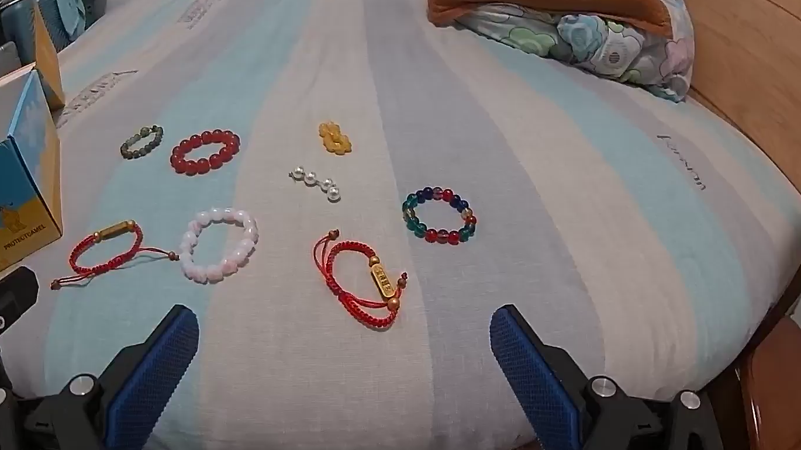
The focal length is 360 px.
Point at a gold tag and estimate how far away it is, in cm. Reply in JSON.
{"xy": [379, 273], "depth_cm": 25.0}
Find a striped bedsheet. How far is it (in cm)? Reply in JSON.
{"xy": [636, 228], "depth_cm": 29.0}
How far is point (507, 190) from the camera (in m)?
0.330
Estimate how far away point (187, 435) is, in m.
0.165
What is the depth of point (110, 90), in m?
0.537
